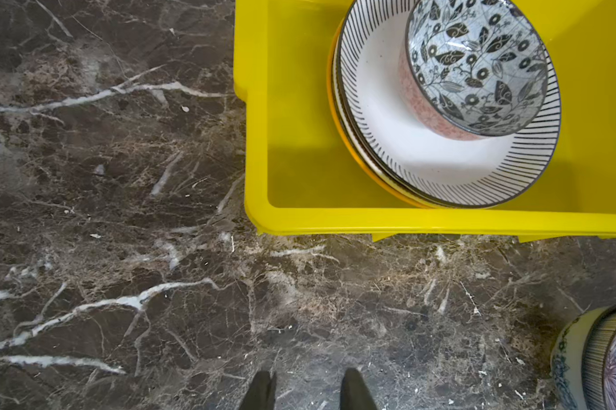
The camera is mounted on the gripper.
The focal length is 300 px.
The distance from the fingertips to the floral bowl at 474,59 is 0.284m.
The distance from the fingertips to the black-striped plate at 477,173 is 0.238m.
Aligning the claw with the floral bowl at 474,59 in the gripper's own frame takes 0.148m right and 0.087m up.
